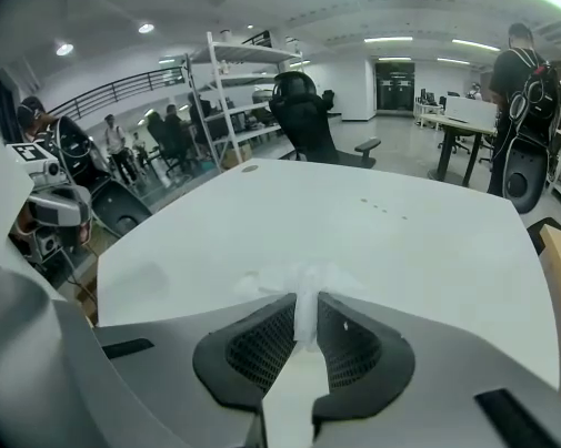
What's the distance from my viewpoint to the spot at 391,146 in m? Close to 2.59 m.
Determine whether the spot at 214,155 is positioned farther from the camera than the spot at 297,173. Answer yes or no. Yes.
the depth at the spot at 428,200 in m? 0.23 m or so.
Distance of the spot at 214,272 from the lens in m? 0.23 m, roughly.
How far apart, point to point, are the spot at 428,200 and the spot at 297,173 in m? Estimated: 0.31 m.
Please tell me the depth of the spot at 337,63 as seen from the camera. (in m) Somewhere near 4.06 m.
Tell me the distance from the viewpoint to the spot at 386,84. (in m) Roughly 4.11 m from the viewpoint.
